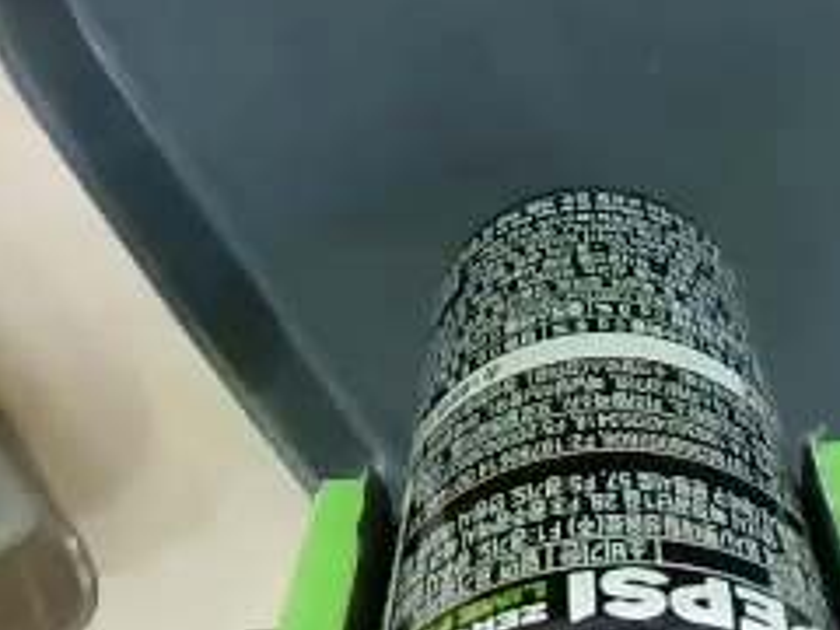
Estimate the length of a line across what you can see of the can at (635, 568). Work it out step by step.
True size ≈ 4.2 cm
Edge pixels: (397, 568), (817, 568)
Size in pixels = 817 − 397 = 420 px
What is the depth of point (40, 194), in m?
0.265
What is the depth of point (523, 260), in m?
0.183
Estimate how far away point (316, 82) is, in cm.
25.1
